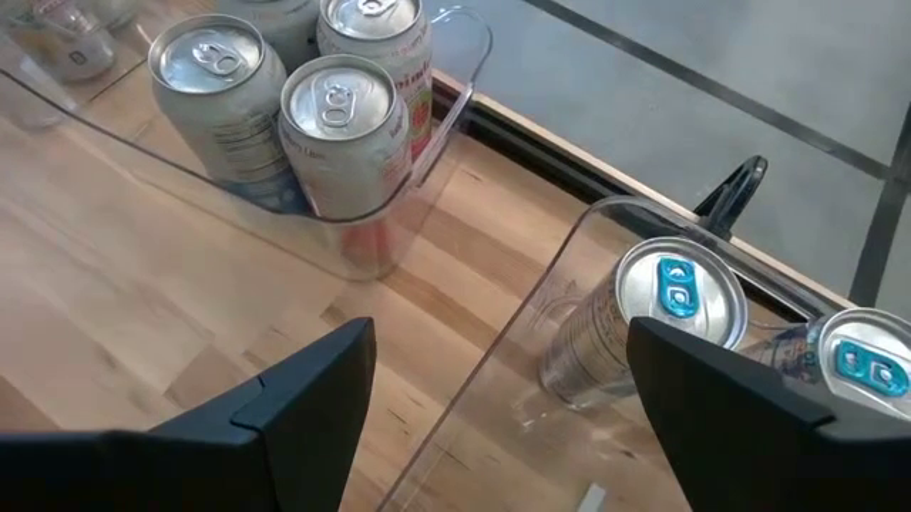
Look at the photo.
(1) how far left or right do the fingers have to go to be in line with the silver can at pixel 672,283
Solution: 71 mm to the right
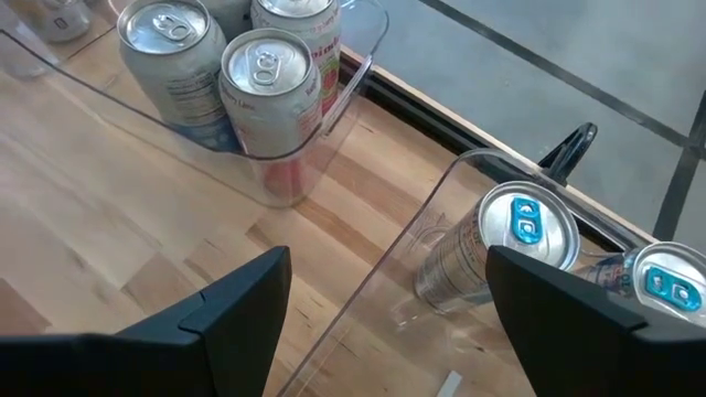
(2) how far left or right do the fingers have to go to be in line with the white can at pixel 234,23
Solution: 103 mm to the left
